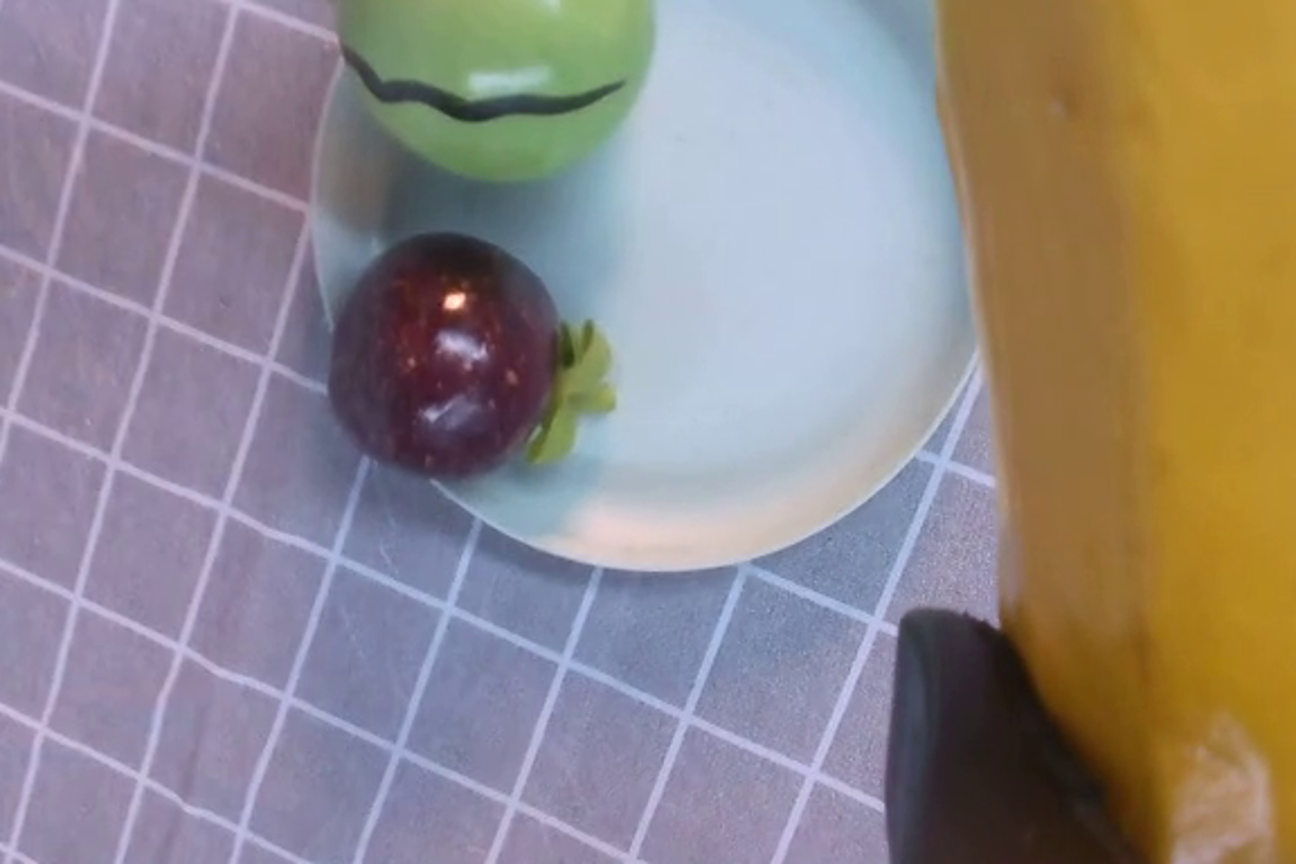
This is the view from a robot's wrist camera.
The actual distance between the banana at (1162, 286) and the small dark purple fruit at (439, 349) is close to twenty-six centimetres.
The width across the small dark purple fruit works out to six centimetres.
